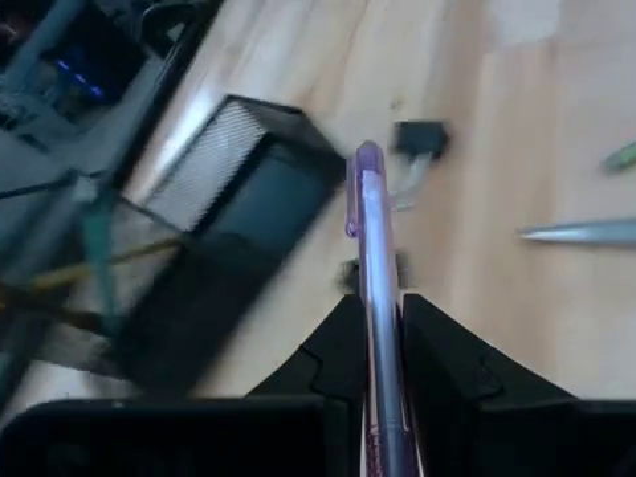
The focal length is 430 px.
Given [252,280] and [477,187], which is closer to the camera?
[477,187]

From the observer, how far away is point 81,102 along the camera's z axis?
10.812 feet

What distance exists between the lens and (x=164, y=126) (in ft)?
1.57

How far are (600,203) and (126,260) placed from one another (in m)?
0.27

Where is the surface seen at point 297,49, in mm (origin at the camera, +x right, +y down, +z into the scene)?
(-19, -179, 409)

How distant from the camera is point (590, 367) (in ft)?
0.52

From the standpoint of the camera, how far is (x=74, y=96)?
324.5cm

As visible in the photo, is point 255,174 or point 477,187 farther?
point 255,174

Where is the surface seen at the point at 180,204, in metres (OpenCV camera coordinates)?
(-0.101, -0.025, 0.327)

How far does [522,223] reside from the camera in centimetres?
20.2

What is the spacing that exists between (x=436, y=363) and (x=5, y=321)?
0.25 meters

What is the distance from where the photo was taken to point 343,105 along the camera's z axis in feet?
1.08

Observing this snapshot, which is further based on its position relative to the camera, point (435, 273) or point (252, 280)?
point (252, 280)

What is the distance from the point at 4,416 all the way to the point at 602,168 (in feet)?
1.52

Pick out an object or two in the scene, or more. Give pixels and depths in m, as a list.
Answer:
- purple pen (369, 211): 0.118 m

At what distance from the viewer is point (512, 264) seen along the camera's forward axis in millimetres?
196

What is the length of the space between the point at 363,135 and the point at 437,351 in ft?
0.79

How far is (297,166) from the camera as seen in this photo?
31.4 cm
